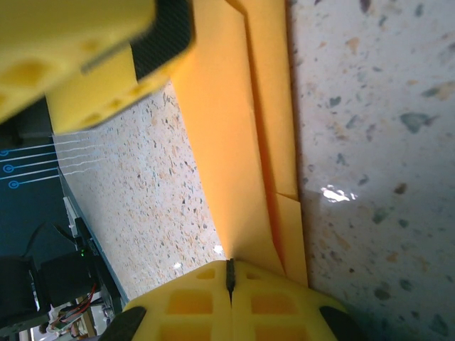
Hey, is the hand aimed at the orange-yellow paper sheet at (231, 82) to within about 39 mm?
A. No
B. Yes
A
